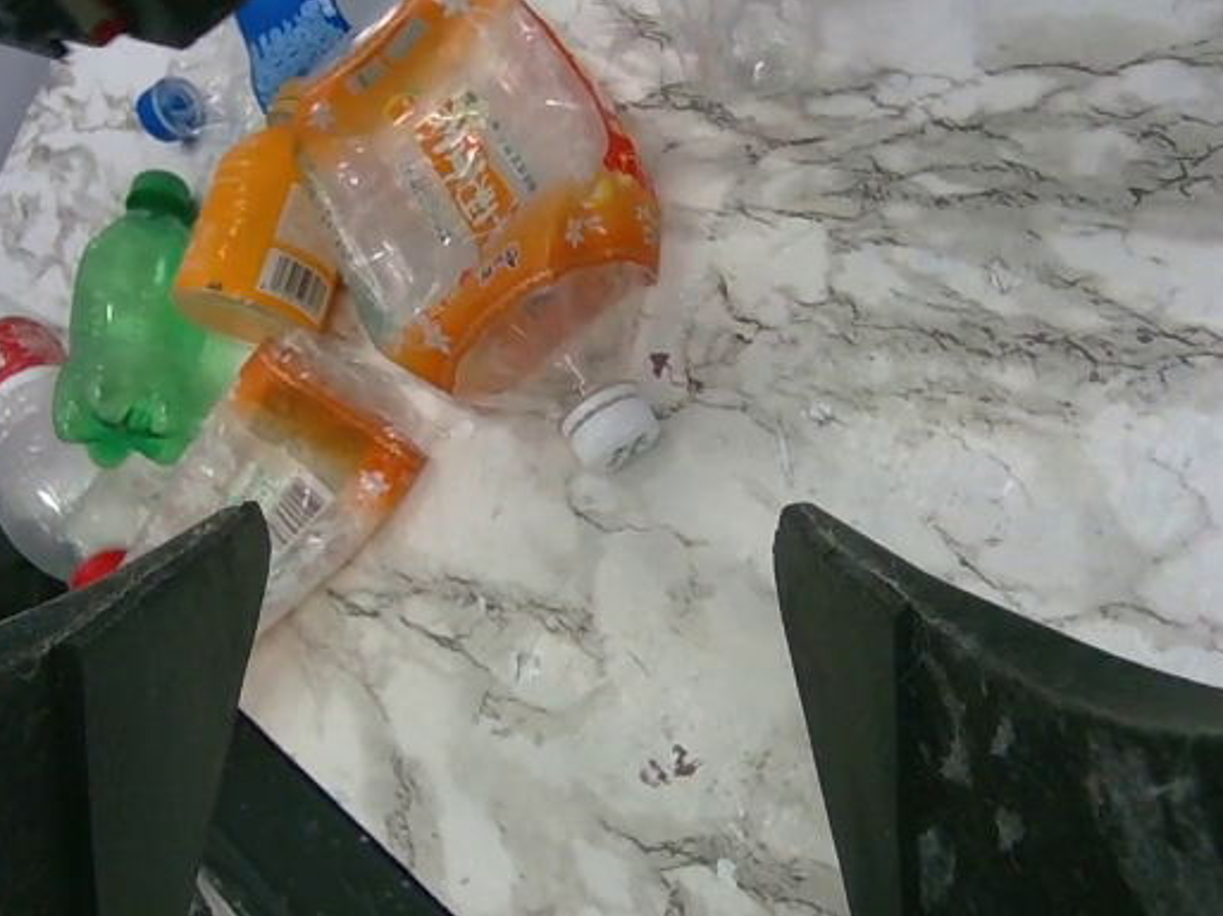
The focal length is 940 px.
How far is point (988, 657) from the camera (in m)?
0.08
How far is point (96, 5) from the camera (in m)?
0.19
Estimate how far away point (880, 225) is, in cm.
30.9
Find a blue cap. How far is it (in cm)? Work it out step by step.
Location: (172, 108)
Edges: (137, 109), (206, 109)
Span in pixels = 206 − 137 = 69 px
True span ≈ 3.5 cm
Depth = focal length × true span ÷ span in pixels = 940 × 3.5 ÷ 69 = 47.7 cm
